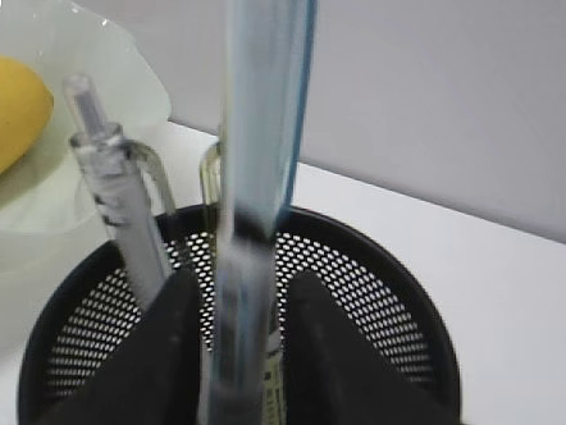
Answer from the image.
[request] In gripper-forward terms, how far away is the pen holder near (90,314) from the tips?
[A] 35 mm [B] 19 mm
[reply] [B] 19 mm
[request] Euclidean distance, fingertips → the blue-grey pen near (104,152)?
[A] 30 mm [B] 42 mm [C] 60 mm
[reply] [B] 42 mm
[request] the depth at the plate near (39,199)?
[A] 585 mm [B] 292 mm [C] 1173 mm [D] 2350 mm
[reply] [B] 292 mm
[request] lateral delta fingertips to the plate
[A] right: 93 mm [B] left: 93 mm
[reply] [B] left: 93 mm
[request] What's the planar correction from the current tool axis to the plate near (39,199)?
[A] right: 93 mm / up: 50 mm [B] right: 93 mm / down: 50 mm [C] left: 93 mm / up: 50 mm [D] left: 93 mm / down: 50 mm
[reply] [D] left: 93 mm / down: 50 mm
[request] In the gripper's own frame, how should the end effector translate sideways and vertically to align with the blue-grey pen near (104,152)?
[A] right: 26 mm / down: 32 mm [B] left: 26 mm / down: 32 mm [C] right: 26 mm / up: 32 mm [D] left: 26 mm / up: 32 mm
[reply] [D] left: 26 mm / up: 32 mm
